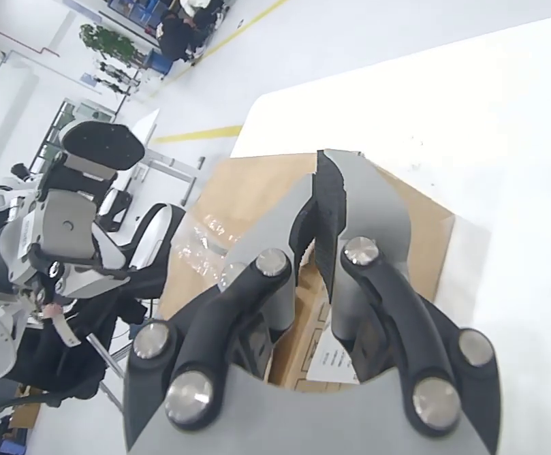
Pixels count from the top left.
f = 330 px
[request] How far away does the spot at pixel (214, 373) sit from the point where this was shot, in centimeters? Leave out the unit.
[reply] 6.6
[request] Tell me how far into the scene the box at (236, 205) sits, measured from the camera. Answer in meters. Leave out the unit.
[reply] 0.401
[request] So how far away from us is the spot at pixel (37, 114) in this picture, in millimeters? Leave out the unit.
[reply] 6304
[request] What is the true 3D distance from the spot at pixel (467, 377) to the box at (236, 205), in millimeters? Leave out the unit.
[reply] 352
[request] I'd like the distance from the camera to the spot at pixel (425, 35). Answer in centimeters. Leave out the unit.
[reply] 127.7
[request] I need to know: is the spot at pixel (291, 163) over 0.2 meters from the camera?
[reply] yes
